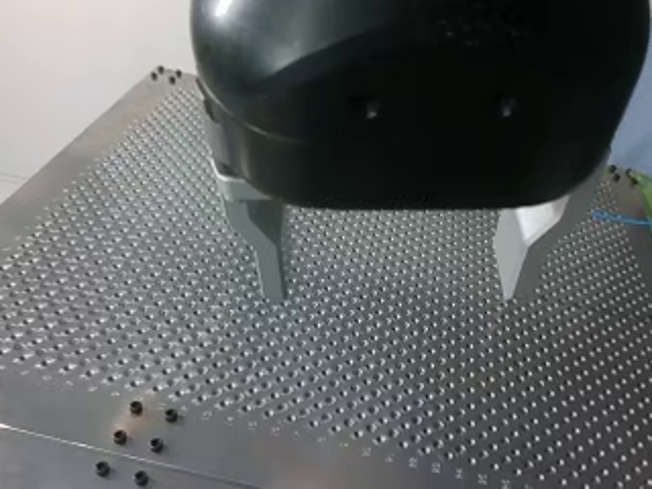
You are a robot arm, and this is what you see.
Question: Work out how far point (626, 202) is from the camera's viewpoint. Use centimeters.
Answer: 93.3 cm

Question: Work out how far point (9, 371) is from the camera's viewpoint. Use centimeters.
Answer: 53.6 cm

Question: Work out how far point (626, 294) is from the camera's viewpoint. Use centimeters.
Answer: 74.7 cm

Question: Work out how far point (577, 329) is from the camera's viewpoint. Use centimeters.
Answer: 68.3 cm

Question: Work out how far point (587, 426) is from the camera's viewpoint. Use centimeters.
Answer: 57.3 cm

